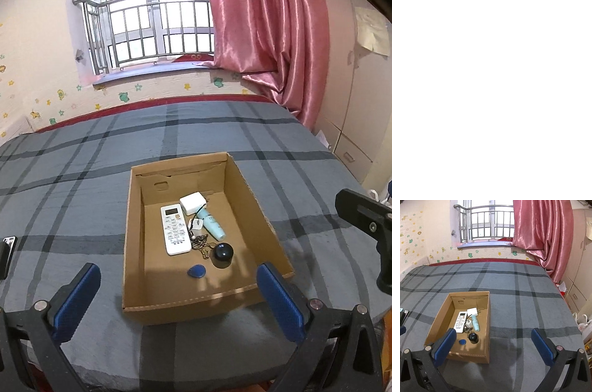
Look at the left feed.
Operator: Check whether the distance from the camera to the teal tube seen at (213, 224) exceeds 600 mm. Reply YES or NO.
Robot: NO
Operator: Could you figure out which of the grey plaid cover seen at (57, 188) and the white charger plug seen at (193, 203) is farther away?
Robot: the grey plaid cover
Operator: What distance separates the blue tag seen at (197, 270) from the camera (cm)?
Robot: about 32.3 cm
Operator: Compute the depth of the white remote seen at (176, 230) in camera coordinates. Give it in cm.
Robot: about 36.9 cm
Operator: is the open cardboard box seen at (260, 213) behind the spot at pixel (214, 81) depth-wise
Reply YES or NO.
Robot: NO
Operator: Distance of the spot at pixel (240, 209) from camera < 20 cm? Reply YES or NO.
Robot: NO
